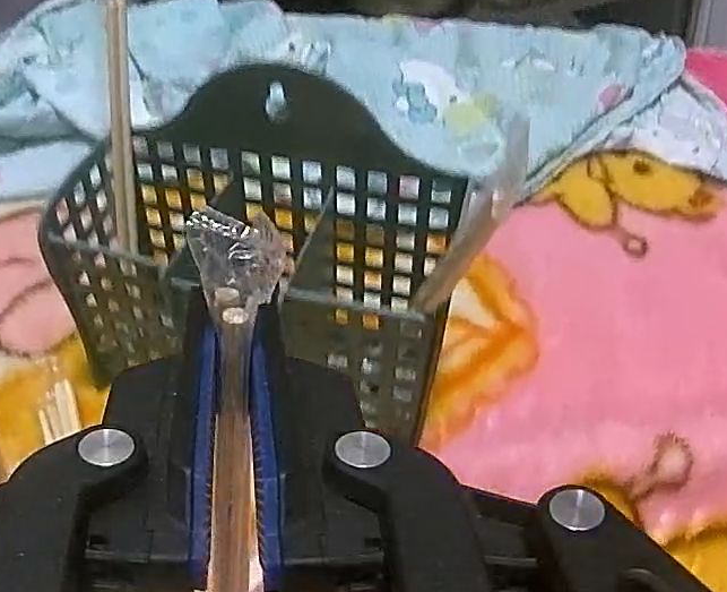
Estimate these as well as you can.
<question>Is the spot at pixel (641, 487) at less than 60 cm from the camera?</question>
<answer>Yes.</answer>
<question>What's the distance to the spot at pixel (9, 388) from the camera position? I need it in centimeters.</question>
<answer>About 34.3 cm.</answer>
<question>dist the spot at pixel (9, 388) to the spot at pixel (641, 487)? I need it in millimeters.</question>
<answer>About 327 mm.</answer>
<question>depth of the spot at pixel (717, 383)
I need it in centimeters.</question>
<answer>About 35.2 cm.</answer>
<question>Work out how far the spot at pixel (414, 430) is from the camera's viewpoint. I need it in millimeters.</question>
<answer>About 305 mm.</answer>
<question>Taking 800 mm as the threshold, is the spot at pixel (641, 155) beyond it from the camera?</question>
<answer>No.</answer>
